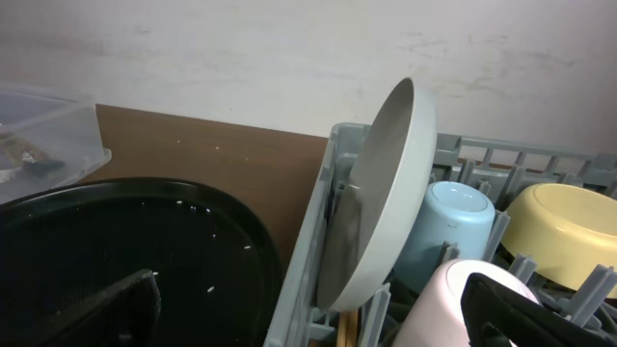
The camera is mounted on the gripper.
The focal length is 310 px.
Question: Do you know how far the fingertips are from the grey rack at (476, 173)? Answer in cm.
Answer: about 39.4 centimeters

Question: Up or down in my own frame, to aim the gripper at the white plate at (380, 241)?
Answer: down

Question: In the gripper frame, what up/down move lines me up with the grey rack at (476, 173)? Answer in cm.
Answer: 10.3 centimeters down

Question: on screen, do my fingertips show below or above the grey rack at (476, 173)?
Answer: below

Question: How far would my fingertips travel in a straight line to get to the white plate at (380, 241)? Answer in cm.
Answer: about 7.9 centimeters

